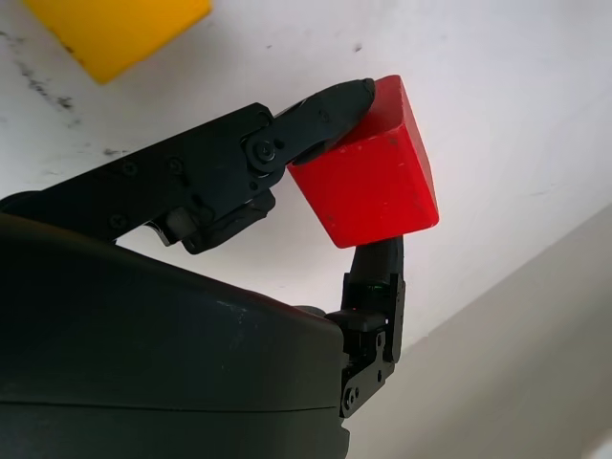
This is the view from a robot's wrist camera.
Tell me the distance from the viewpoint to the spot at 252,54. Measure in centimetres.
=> 19.7 cm
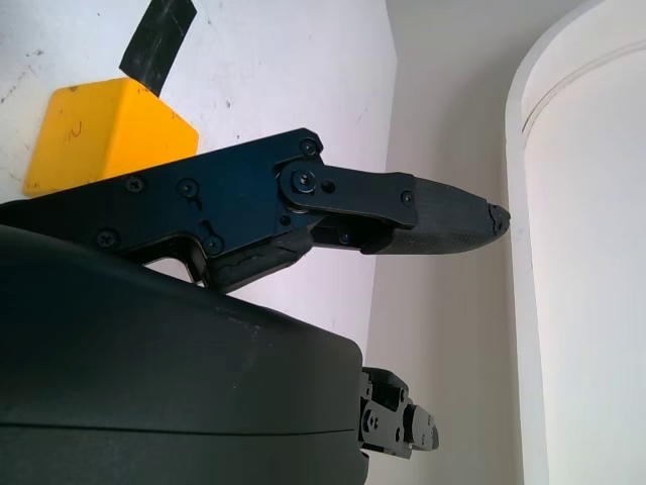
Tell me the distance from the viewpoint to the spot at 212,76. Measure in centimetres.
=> 28.3 cm
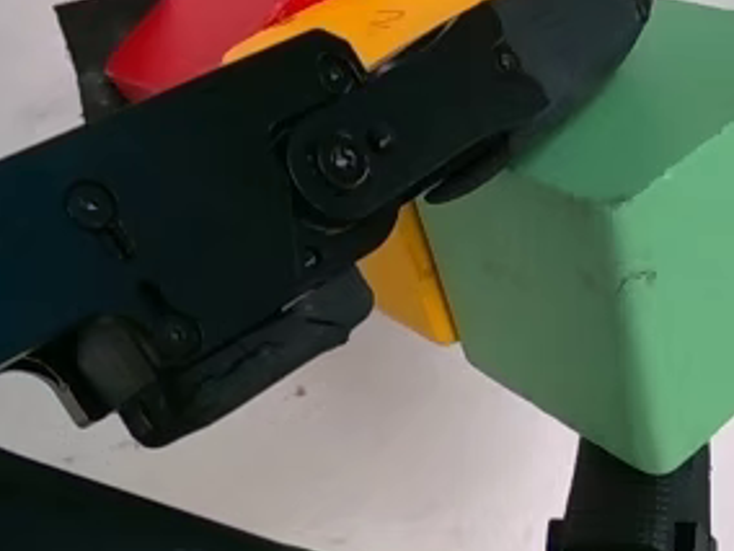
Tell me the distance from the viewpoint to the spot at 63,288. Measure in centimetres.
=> 7.9 cm
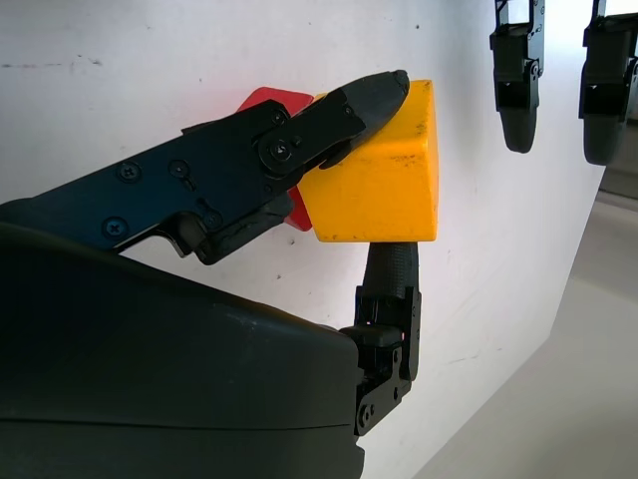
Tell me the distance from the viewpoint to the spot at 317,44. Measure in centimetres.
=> 21.9 cm
